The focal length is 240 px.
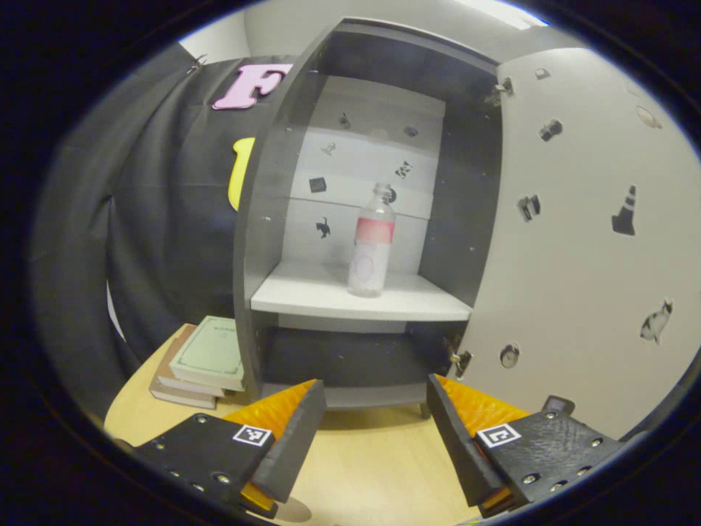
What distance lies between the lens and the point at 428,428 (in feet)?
1.322

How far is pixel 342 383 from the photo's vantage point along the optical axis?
40.9 centimetres

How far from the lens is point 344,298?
36.1cm

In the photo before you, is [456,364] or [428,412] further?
[428,412]

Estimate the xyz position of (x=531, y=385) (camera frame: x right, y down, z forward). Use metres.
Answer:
(0.225, 0.179, 0.189)

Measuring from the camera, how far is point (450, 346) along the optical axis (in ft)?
1.311

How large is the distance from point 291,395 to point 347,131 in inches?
24.75

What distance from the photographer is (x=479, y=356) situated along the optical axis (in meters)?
0.309

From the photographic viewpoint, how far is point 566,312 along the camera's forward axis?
0.568ft

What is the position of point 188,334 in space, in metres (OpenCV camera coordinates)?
(-0.486, 0.233, 0.538)

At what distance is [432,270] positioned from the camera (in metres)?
0.545

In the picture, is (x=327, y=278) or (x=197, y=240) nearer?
(x=327, y=278)

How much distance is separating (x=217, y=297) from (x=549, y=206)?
895 mm

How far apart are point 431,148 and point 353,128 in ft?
0.745

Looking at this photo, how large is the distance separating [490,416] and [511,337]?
24.0cm

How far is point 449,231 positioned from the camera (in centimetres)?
48.7

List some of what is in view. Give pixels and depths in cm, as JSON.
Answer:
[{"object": "open cabinet", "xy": [363, 219], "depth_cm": 36.5}]

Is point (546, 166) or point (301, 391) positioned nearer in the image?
point (301, 391)
